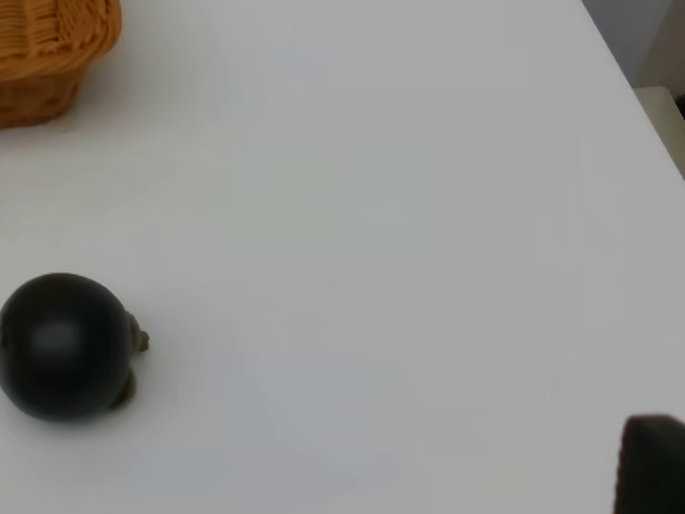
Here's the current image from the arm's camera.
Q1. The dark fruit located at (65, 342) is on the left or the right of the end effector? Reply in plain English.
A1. My answer: left.

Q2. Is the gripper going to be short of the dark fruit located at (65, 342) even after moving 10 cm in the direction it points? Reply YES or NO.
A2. YES

